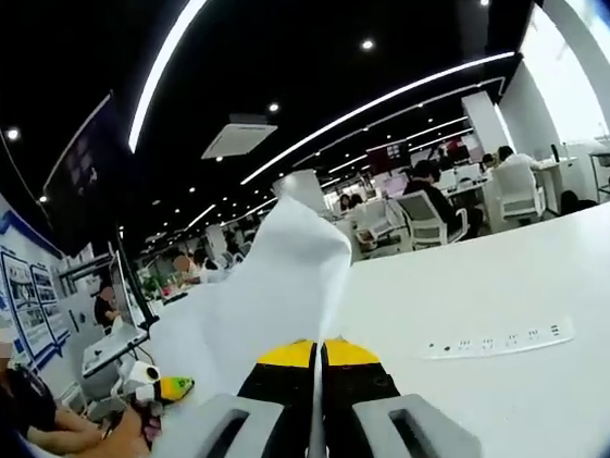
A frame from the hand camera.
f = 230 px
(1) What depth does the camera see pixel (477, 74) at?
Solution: 2.93m
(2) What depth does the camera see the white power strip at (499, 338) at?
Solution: 0.23m
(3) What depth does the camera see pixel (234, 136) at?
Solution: 2.99m
